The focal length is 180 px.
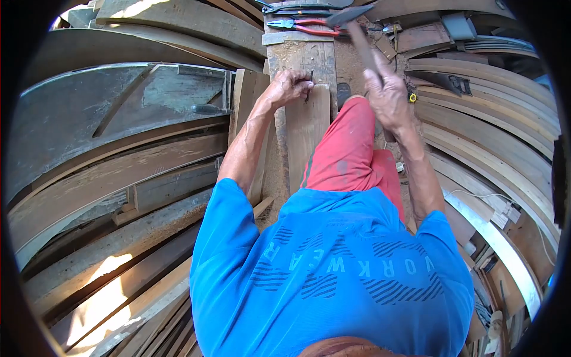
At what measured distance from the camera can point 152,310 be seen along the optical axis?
1.477 feet

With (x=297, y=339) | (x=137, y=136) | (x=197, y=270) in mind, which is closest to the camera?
(x=297, y=339)

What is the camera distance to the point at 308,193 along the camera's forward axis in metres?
0.458

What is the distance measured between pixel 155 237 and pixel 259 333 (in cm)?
58.3

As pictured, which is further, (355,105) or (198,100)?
(198,100)

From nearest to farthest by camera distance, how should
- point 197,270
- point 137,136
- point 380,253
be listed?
point 197,270
point 380,253
point 137,136

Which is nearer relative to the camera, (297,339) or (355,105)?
(297,339)

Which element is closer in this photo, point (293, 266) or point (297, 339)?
point (297, 339)

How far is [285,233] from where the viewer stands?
0.296 meters

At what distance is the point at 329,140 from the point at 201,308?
17.93 inches

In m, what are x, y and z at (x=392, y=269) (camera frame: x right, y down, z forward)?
(0.154, 0.127, 0.210)

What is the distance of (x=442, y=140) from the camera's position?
0.861 meters

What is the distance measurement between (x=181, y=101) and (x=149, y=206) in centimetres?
38.2

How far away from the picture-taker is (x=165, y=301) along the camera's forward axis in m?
0.518

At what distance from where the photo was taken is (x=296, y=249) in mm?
270

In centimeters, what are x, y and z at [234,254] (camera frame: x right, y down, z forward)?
(-7.1, 10.2, 23.5)

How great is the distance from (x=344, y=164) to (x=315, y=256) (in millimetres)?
274

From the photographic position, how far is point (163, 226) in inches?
21.44

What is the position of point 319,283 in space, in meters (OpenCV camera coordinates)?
(0.044, 0.132, 0.207)

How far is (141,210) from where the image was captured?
0.486 m

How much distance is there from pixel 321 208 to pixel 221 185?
0.805 ft

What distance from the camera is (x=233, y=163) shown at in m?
0.374

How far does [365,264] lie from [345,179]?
250mm
